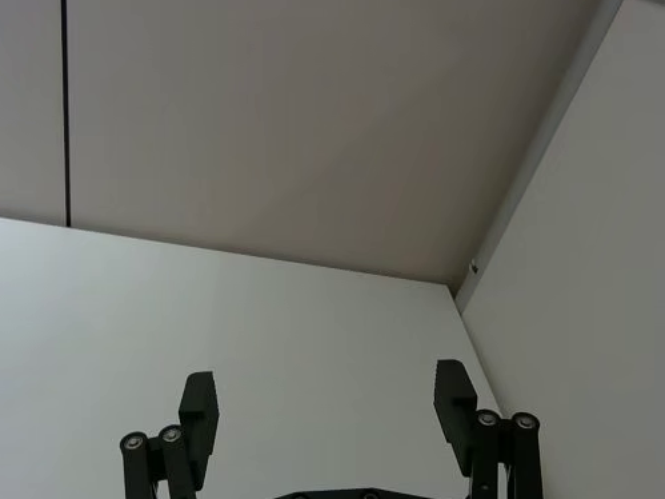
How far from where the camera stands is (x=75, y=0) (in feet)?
1.345

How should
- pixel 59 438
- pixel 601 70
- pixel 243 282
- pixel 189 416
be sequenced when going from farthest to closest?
pixel 243 282 > pixel 601 70 > pixel 59 438 > pixel 189 416

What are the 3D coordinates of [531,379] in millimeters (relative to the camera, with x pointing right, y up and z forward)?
(166, -109, 446)

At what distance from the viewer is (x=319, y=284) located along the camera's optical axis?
55.1cm

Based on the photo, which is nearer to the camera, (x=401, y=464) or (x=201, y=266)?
(x=401, y=464)

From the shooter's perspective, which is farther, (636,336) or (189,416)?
(636,336)

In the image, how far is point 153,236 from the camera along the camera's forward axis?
1.790 ft

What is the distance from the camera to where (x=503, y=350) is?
0.491 meters

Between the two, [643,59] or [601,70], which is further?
[601,70]

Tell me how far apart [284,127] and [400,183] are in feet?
0.425

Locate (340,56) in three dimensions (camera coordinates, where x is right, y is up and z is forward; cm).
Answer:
(0.7, 16.7, 45.4)

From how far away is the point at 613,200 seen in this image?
1.264 ft

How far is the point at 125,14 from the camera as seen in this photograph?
419 mm

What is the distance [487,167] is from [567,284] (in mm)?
156

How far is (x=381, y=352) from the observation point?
49.3 centimetres

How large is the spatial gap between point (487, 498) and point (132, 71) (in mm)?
438

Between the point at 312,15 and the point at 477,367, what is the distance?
0.354m

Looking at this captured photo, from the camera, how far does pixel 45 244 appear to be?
491 mm

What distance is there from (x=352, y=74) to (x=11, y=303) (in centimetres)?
35.1

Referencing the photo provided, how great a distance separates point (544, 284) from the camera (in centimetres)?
44.7

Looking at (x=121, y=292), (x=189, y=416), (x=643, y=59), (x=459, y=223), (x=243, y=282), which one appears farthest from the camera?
(x=459, y=223)

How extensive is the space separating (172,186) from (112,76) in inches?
4.53

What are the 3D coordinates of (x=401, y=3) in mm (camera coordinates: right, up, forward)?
(57, 203, 432)
